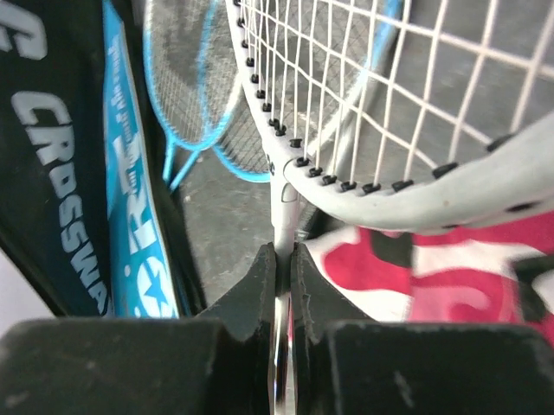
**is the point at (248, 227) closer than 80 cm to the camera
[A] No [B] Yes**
B

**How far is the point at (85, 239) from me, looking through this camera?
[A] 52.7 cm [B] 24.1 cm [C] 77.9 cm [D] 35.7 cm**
A

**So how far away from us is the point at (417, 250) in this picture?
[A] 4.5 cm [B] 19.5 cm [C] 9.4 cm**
B

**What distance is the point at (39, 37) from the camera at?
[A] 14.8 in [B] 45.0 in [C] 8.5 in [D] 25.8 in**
A

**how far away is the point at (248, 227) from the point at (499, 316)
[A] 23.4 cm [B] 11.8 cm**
A

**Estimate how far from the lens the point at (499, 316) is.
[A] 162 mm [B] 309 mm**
A

